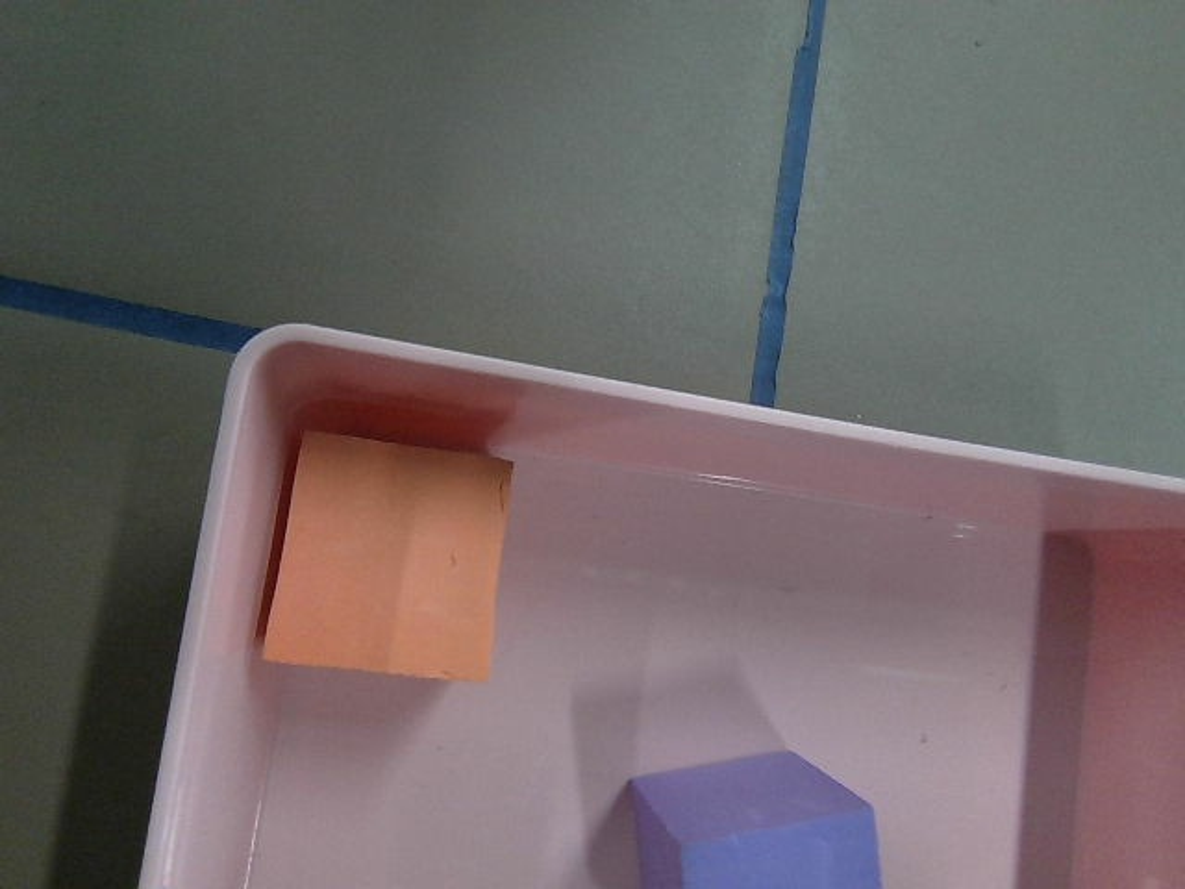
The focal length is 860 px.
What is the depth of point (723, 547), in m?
0.32
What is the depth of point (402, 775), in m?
0.29
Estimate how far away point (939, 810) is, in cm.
32.7
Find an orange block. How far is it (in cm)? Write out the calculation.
Pixel: (397, 526)
Edge pixels: (375, 670), (403, 445)
Apparent span = sqrt((403 - 375)^2 + (670 - 445)^2) = 227 px
Physical span: about 6.2 cm
Distance = focal length * physical span / apparent span = 860 * 6.2 / 227 = 23.5 cm
